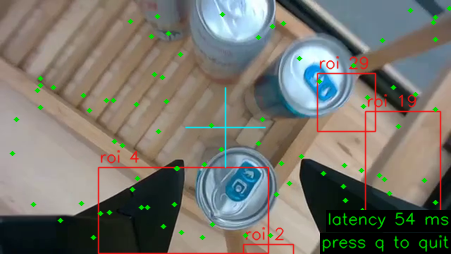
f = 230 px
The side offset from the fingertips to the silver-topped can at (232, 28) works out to 4 mm left.
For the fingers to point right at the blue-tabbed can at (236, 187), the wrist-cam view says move down.
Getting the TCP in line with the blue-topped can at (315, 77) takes 49 mm right and 34 mm up.
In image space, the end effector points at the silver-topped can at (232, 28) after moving up.
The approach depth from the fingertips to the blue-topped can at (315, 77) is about 56 mm.
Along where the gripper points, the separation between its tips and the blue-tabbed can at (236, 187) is 21 mm.
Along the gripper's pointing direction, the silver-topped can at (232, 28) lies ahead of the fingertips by 76 mm.
